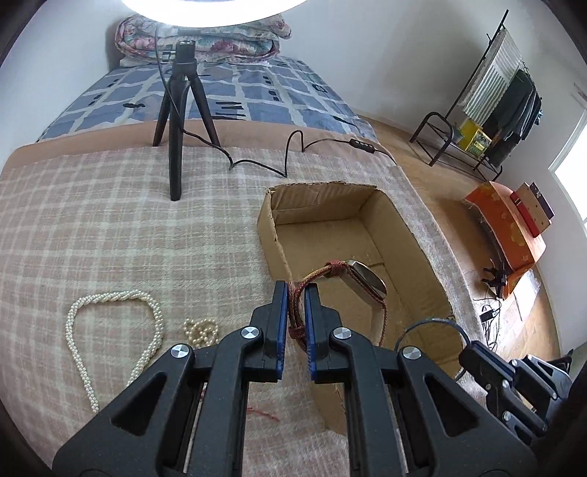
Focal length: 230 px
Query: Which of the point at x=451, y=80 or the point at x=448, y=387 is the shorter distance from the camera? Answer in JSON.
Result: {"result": "point at x=448, y=387"}
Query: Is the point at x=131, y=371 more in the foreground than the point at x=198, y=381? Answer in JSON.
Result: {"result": false}
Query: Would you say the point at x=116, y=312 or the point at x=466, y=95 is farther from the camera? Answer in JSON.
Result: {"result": "point at x=466, y=95"}
